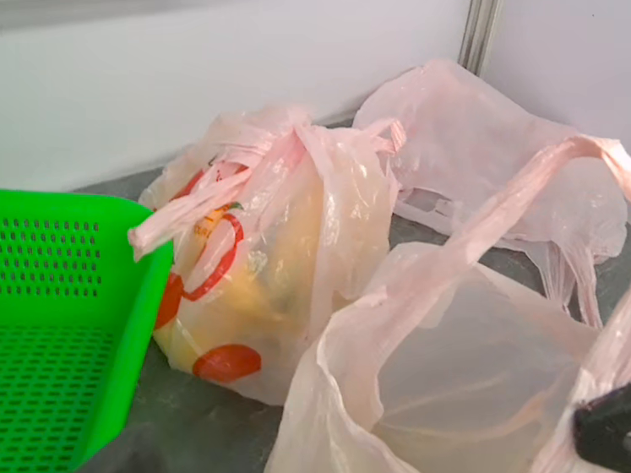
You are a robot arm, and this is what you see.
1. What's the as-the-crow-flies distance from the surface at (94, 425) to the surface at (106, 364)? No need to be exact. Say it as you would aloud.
fourteen centimetres
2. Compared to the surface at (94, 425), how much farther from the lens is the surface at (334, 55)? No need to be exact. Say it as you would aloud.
forty centimetres
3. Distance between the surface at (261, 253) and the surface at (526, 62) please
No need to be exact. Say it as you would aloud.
fifty-eight centimetres
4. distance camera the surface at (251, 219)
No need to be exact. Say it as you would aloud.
forty-eight centimetres
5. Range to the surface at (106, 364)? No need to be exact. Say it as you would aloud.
fifty-two centimetres
